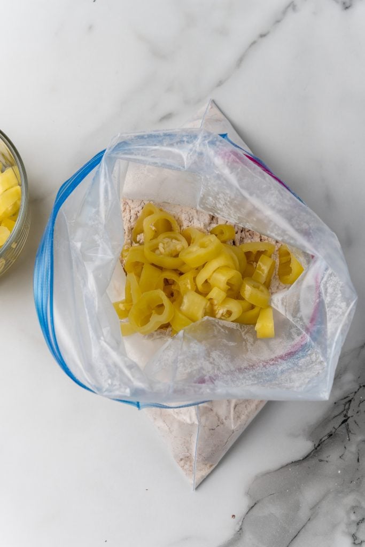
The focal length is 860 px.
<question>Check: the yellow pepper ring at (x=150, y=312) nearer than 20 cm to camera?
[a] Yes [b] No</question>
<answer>b</answer>
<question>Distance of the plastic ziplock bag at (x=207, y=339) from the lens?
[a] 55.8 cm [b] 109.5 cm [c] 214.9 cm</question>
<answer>a</answer>
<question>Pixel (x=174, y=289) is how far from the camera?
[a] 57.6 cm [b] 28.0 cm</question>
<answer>a</answer>
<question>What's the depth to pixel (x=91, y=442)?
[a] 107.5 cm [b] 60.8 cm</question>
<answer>b</answer>
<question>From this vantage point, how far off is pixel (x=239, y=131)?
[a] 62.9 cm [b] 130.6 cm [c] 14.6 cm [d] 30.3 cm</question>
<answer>a</answer>
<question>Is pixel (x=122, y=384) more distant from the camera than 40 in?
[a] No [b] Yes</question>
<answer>a</answer>
